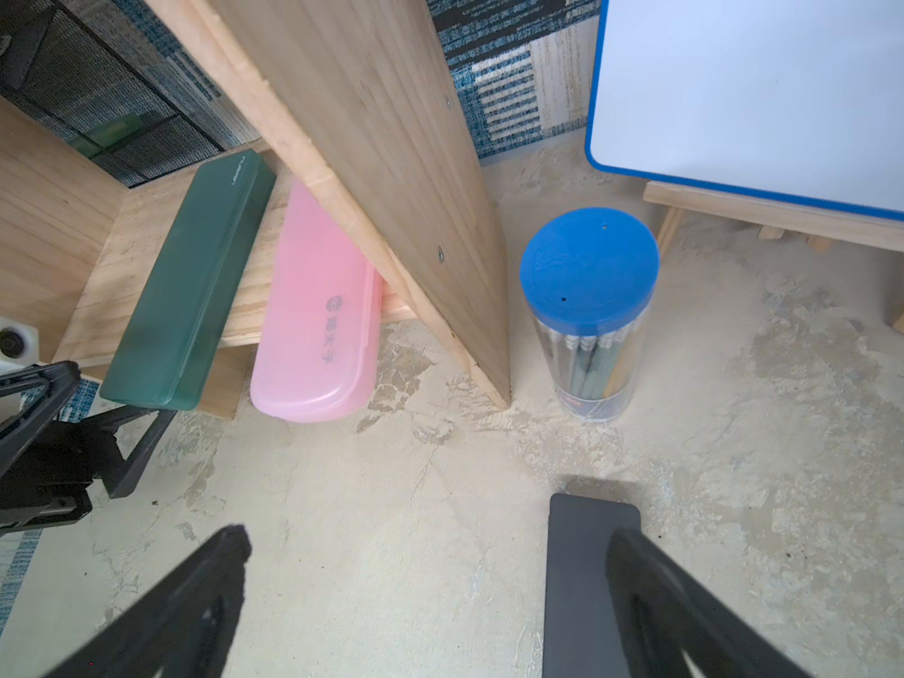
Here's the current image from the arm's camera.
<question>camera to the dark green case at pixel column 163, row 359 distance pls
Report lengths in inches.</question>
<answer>The dark green case at pixel column 163, row 359 sits about 10.2 inches away.</answer>
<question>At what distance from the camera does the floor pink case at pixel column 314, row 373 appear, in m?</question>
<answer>It's roughly 0.205 metres from the lens.</answer>
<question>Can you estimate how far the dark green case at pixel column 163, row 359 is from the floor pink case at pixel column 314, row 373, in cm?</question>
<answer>About 12.9 centimetres apart.</answer>
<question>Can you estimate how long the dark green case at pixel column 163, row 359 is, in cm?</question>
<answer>It comes to about 20.0 centimetres.</answer>
